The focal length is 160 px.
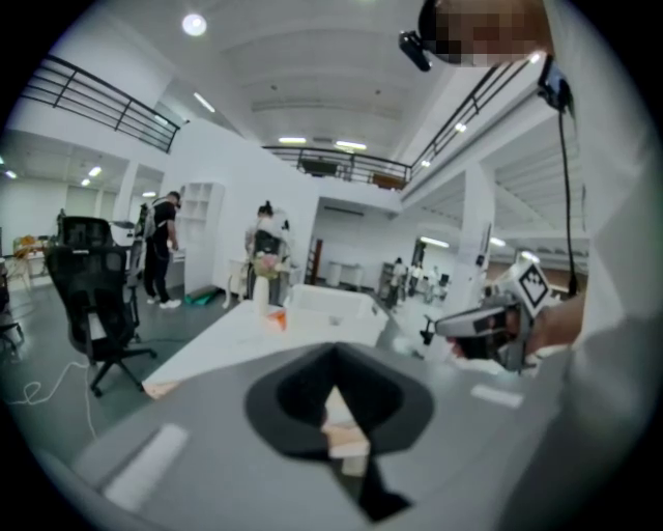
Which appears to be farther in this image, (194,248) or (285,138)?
(285,138)

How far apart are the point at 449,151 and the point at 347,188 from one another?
2.35m

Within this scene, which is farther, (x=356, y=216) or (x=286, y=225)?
(x=356, y=216)

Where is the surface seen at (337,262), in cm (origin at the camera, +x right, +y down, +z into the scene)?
(13.7, -8.9, 477.6)

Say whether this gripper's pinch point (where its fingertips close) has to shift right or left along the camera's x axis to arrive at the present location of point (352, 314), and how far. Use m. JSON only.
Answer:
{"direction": "right", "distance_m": 0.088}

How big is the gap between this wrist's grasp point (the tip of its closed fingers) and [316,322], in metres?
0.39

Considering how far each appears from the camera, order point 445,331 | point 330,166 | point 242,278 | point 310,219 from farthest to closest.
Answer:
point 330,166 > point 310,219 > point 242,278 > point 445,331

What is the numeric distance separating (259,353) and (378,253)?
467.6 centimetres

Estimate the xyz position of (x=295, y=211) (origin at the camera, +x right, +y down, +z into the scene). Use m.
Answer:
(-0.562, -0.834, 2.265)

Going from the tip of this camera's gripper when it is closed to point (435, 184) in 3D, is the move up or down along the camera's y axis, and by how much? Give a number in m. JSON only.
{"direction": "up", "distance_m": 1.327}

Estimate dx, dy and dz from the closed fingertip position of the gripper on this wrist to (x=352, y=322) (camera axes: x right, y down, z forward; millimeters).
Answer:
(56, 127, 370)

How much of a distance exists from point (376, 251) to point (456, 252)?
127.96 inches

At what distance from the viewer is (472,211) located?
1205 mm

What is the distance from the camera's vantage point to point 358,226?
4.71 metres

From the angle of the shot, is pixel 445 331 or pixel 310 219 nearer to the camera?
pixel 445 331

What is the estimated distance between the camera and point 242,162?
7.098 ft

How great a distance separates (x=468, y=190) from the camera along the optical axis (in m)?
1.26

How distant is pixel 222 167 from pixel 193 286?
212.7cm

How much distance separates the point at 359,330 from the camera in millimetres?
488

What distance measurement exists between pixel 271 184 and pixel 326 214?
102.12 inches

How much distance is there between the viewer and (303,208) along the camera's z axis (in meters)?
2.27

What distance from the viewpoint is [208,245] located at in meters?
2.22

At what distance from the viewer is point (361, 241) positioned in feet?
15.61

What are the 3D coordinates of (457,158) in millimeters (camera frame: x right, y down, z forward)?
(1571, -1360, 1417)

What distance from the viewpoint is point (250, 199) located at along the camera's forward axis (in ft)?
7.36

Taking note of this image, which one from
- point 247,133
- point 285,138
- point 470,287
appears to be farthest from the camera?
point 285,138

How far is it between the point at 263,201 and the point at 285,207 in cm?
38.5
